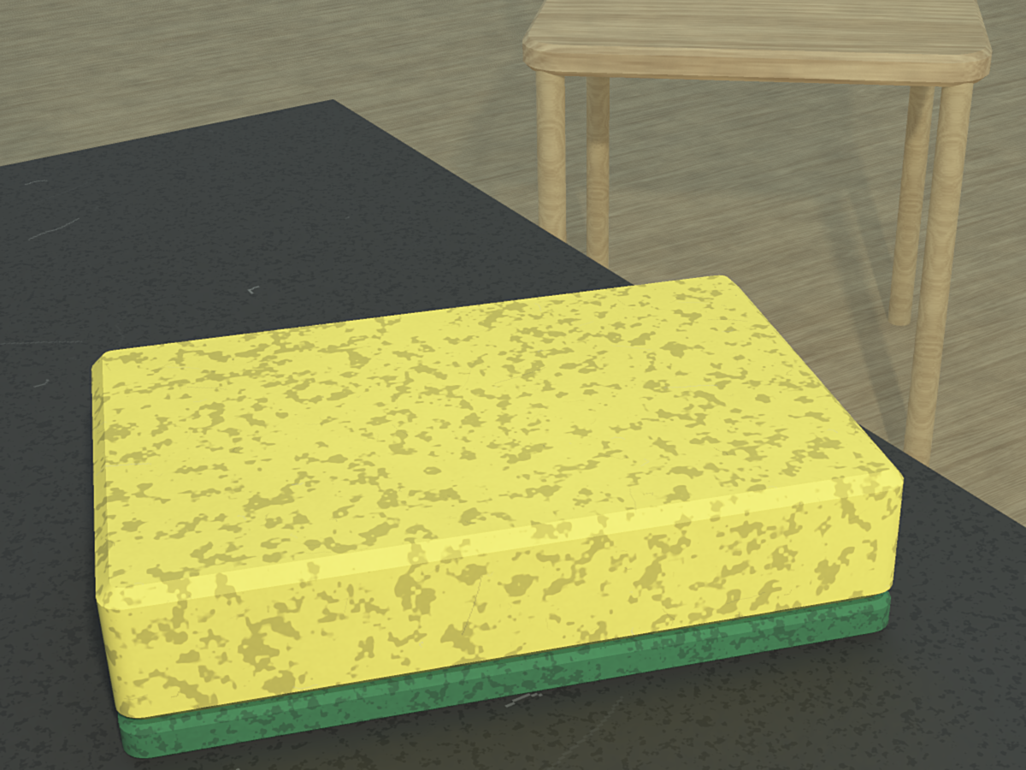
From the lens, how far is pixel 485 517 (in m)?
0.221

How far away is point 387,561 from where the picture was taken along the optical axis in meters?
0.214

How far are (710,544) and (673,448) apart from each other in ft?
0.057

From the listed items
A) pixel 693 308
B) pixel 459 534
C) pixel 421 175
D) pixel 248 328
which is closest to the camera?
pixel 459 534

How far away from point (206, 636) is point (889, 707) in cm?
9.5

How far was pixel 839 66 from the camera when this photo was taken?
1.477 m

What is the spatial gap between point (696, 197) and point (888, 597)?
7.187ft

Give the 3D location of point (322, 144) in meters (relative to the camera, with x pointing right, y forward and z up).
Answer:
(-0.051, 0.435, 0.065)

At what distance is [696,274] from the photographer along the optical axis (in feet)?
7.075

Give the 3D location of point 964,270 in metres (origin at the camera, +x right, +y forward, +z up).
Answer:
(0.601, 2.146, 0.152)

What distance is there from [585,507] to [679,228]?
6.882 feet

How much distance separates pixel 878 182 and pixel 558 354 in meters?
2.256

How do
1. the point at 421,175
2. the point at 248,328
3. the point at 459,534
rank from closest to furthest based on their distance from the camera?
the point at 459,534 < the point at 248,328 < the point at 421,175

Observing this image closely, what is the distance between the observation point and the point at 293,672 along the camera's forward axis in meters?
0.218

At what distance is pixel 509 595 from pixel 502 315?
0.226 feet

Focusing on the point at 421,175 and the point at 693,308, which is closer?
the point at 693,308

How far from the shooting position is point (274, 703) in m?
0.221

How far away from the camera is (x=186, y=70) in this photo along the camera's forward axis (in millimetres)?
3011

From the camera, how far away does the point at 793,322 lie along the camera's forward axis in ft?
6.631

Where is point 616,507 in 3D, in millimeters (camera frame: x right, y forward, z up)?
(14, 222, -17)

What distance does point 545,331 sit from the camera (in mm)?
270

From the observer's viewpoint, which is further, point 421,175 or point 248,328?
point 421,175

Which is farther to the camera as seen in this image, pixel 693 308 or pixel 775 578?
pixel 693 308
